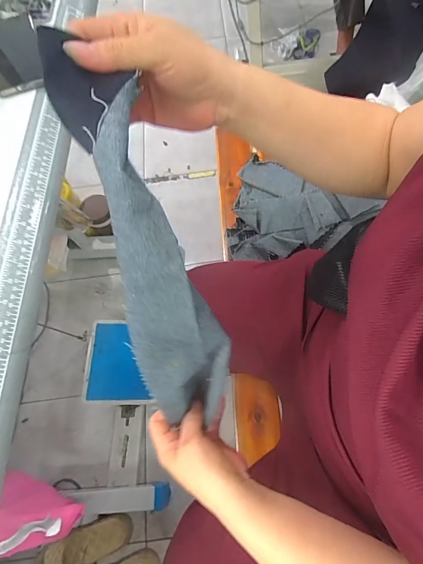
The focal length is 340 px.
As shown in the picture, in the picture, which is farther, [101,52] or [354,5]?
[354,5]

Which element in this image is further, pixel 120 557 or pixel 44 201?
pixel 120 557

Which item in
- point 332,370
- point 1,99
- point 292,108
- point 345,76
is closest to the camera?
point 292,108

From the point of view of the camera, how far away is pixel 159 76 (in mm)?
253

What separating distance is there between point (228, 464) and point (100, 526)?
81.2 centimetres

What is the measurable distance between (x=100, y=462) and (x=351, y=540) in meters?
0.90

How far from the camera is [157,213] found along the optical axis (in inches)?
9.68

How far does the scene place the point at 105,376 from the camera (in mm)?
1019

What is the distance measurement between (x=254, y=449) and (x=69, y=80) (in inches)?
20.34

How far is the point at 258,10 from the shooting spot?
39.21 inches

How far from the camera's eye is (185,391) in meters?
0.34

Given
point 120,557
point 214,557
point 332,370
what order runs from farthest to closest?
point 120,557, point 214,557, point 332,370

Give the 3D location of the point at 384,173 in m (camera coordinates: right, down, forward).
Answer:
(0.183, -0.113, 0.329)

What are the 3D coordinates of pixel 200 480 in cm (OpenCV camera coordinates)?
(-0.6, 18.6, 31.5)

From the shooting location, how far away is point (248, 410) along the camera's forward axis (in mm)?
554

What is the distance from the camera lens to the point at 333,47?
154.0 centimetres

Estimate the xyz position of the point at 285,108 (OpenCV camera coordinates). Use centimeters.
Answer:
(6.9, -15.3, 29.5)

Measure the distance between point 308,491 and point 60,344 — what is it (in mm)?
1045

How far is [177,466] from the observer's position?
1.079ft

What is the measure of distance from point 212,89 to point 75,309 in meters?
1.16

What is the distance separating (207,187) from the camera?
1356mm

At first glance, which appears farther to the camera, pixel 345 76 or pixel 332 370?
pixel 345 76

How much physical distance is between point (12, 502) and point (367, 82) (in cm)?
145.9
